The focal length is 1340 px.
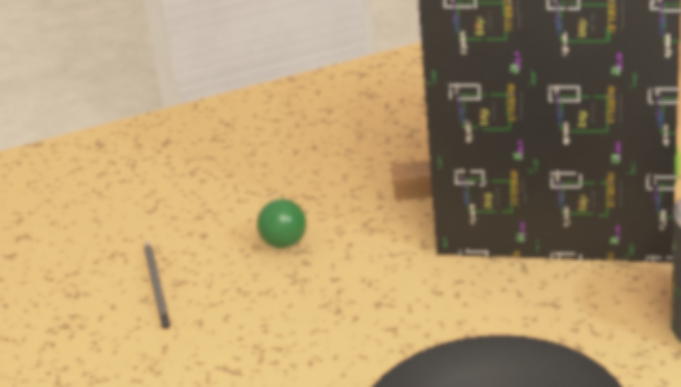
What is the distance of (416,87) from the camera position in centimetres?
138.7

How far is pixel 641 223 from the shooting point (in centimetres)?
106.0

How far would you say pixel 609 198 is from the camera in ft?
3.46

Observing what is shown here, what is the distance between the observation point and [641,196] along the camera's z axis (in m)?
1.05

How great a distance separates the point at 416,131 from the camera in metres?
1.31

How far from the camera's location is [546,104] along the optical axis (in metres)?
1.02

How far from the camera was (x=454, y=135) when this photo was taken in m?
1.05

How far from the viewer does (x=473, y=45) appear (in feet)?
3.31

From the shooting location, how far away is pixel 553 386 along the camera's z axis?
0.95 metres
